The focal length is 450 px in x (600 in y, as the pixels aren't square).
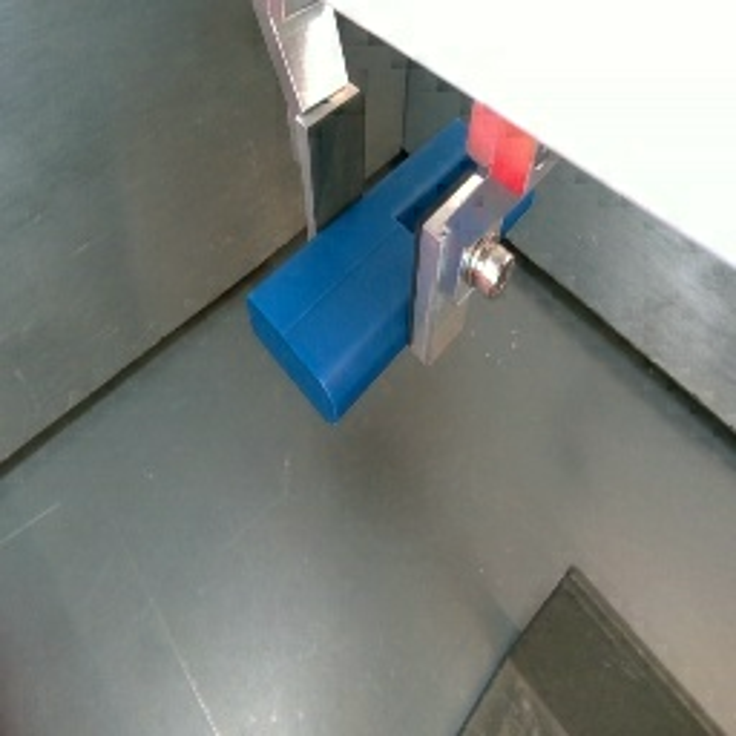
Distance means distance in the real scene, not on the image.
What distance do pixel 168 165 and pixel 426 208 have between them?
15.9cm

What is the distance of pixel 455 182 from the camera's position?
162 mm

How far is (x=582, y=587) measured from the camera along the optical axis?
0.551 feet

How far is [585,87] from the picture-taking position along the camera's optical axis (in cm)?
6.0

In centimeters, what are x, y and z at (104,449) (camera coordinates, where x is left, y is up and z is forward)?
(13.1, -3.2, 22.9)

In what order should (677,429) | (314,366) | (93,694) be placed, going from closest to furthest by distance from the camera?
(314,366), (93,694), (677,429)

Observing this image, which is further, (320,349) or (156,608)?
(156,608)

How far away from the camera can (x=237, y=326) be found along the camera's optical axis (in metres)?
0.264

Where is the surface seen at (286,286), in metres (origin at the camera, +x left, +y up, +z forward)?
(0.022, 0.018, 0.133)

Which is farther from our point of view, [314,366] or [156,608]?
[156,608]

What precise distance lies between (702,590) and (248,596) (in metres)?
0.207

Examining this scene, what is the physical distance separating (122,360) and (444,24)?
0.727 feet

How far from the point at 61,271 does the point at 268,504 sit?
0.136 m

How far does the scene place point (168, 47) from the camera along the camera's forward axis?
0.777 ft

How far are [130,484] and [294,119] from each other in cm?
16.5

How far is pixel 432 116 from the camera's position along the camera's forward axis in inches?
12.19

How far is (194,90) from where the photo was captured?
0.245 m

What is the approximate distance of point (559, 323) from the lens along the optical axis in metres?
0.269

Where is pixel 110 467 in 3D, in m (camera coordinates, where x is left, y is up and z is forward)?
(0.126, -0.038, 0.225)

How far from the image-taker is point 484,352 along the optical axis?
259 mm

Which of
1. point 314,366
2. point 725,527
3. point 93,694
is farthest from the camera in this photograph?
point 725,527

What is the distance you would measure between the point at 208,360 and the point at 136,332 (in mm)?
39

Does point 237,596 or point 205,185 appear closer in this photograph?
point 237,596
